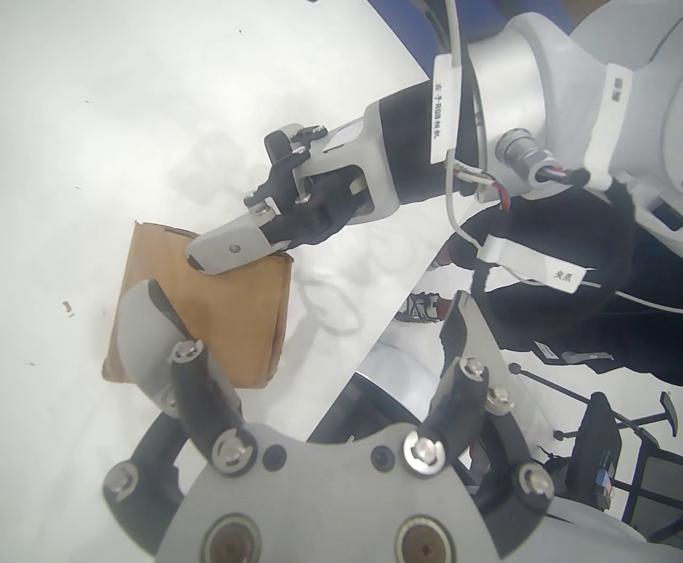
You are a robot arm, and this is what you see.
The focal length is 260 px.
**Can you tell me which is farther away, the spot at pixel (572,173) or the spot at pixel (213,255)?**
The spot at pixel (213,255)

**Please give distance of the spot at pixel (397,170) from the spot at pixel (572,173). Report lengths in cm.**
~6.5 cm

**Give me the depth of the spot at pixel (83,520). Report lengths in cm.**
~15.2 cm

